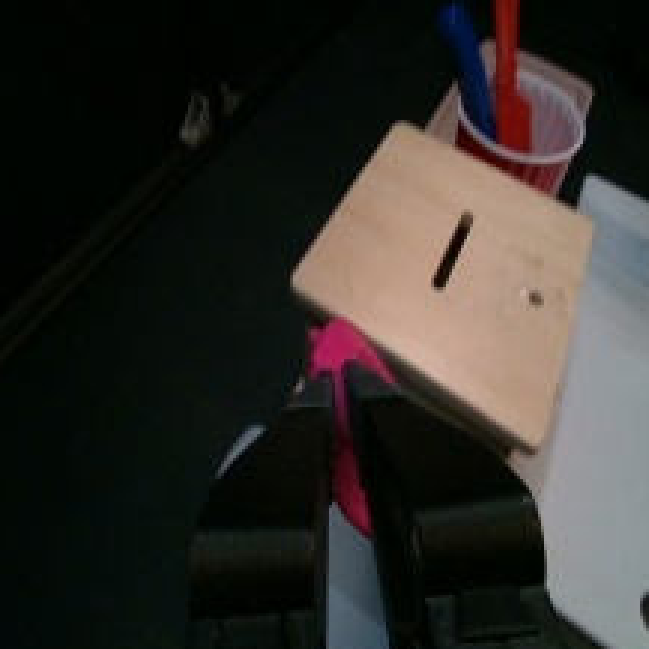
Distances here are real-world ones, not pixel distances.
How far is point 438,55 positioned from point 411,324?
1.479 ft

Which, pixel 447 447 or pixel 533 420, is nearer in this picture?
pixel 447 447

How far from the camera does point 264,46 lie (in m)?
0.532

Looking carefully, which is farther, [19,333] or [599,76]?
[599,76]

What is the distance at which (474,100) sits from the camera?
35.5cm

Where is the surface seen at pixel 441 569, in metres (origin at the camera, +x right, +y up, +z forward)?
(0.018, -0.028, 0.071)

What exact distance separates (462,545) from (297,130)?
486 millimetres

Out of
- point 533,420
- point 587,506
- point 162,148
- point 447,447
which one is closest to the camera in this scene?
point 447,447

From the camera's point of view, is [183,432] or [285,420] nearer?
[285,420]

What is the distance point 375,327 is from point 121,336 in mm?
235

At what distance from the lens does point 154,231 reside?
1.436 ft

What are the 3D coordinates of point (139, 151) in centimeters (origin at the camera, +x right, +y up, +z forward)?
(-17.4, 12.2, 43.8)

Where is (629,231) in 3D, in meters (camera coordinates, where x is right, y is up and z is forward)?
(0.302, 0.069, 0.453)

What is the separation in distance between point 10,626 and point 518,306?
0.332 metres

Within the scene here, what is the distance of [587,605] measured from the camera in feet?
0.964

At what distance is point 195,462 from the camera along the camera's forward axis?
33.7 cm

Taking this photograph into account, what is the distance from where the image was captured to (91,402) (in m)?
0.355

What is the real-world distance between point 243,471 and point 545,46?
696mm

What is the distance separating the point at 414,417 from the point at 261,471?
0.036 m

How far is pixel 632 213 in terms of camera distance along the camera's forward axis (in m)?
0.467

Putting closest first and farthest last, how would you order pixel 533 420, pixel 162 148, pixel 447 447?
pixel 447 447 < pixel 533 420 < pixel 162 148

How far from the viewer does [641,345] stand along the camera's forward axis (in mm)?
388

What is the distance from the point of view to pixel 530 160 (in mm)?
327
